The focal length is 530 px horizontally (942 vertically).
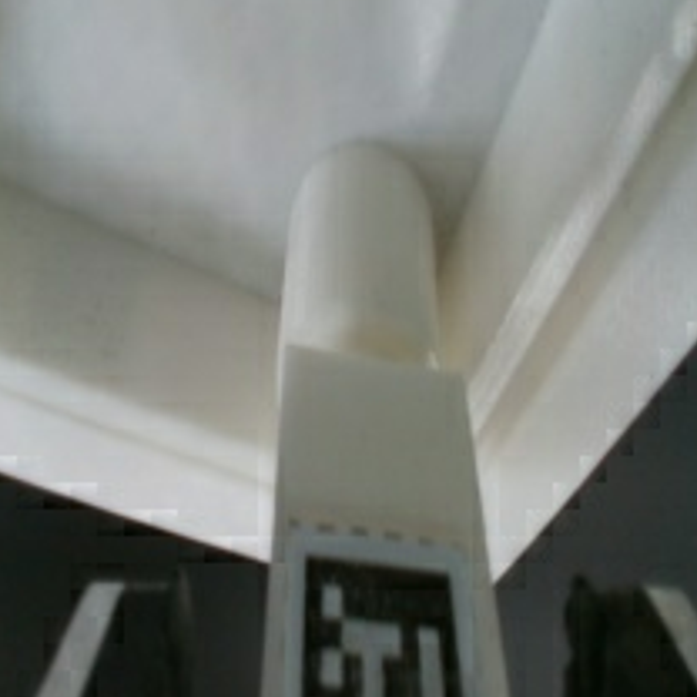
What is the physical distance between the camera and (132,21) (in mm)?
99

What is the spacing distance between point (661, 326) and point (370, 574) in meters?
0.062

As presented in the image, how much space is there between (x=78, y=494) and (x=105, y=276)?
3.2cm

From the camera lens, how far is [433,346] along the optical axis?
0.340 ft

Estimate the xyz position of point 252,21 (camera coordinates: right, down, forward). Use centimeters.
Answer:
(-1.8, -3.4, 9.9)

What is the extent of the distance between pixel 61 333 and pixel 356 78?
0.068 metres

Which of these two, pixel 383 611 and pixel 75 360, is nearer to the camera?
pixel 383 611

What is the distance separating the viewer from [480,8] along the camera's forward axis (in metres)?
0.097

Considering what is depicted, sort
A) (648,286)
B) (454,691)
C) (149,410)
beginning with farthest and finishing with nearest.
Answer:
(149,410) > (648,286) > (454,691)

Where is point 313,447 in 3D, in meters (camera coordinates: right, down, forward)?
(-0.005, 0.009, 0.082)

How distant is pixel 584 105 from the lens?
0.087 meters

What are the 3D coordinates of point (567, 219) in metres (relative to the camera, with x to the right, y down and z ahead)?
(0.037, -0.012, 0.089)

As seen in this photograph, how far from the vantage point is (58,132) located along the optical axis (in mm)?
111

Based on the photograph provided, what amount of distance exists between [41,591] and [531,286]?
0.211 meters

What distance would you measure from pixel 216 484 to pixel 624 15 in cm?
9.7

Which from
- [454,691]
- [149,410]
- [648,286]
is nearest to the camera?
[454,691]

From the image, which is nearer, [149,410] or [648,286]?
[648,286]

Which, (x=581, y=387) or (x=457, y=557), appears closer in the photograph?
(x=457, y=557)

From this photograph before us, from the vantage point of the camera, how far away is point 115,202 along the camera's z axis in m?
0.119

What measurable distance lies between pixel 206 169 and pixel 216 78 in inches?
0.54

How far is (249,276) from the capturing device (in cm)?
12.9

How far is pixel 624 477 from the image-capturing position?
168 mm

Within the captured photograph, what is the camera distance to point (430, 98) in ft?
0.346
